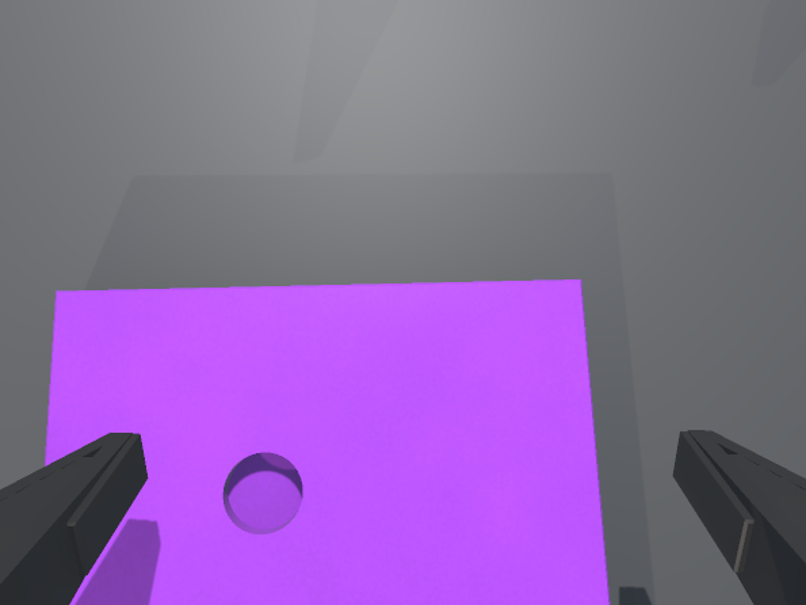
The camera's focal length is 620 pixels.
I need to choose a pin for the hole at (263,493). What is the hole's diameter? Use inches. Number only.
0.6
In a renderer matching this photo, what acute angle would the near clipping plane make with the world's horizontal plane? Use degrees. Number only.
9
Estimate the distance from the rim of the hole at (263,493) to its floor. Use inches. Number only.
0.2
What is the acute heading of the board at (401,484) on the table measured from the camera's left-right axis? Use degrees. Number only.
88
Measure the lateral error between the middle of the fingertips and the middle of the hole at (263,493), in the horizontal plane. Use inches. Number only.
1.1
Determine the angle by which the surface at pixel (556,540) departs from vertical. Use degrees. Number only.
90
